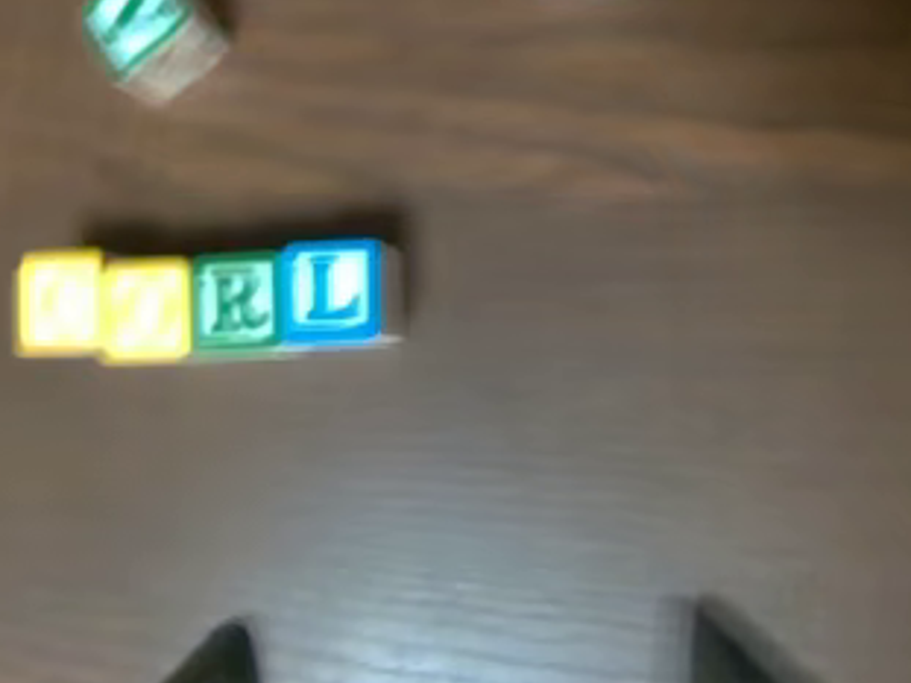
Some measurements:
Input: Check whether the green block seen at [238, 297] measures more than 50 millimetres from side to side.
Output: No.
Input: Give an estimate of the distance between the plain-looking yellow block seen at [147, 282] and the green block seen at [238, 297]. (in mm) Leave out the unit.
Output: 31
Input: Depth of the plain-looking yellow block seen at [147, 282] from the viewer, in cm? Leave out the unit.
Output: 30.1
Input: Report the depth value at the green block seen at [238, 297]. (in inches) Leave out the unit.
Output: 11.6
